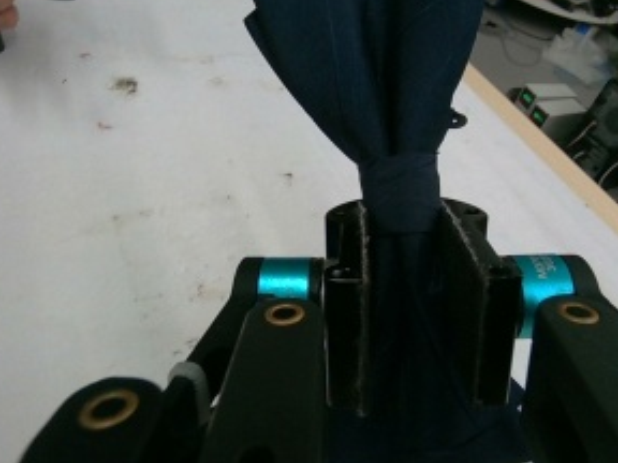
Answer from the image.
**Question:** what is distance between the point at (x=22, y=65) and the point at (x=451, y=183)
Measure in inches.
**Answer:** The real-world distance between the point at (x=22, y=65) and the point at (x=451, y=183) is approximately 13.8 inches.

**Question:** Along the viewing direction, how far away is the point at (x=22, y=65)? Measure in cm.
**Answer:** The distance between the lens and the point at (x=22, y=65) is 38.1 centimetres.

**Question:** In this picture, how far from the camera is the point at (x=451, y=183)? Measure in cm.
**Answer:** The point at (x=451, y=183) sits 37.2 centimetres from the camera.

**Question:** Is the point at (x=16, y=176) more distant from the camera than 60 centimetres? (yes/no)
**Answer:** No

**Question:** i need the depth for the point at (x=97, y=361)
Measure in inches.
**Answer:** Measured from the camera, the point at (x=97, y=361) is 9.4 inches away.

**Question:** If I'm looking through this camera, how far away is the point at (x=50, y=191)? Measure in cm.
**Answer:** The estimated depth of the point at (x=50, y=191) from the camera is 30.2 centimetres.

